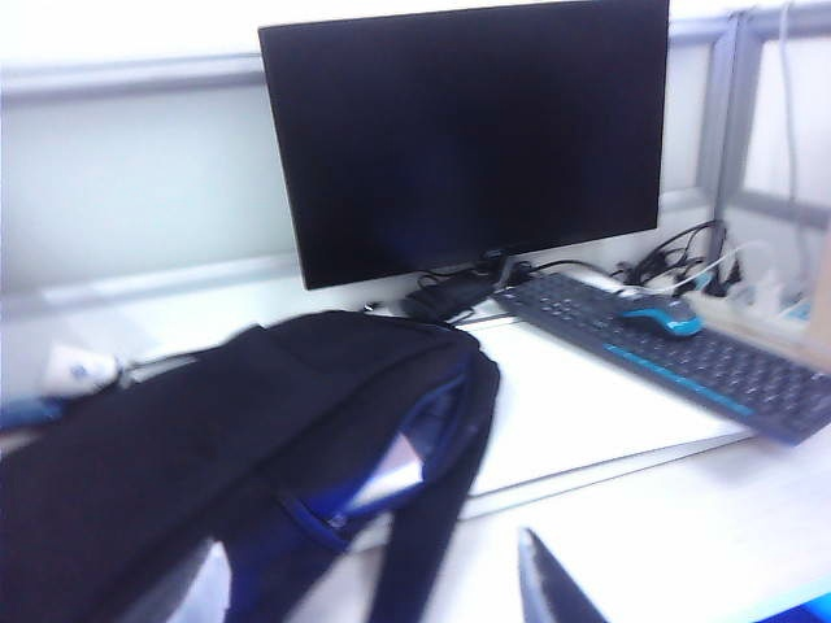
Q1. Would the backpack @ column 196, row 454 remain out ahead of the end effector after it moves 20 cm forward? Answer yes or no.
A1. Yes

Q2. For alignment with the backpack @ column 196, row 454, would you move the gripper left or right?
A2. Left

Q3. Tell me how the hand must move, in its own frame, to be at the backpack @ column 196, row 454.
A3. 17.7 cm to the left / 24.9 cm down / 29.3 cm forward

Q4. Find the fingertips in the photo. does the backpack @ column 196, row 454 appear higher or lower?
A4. Higher

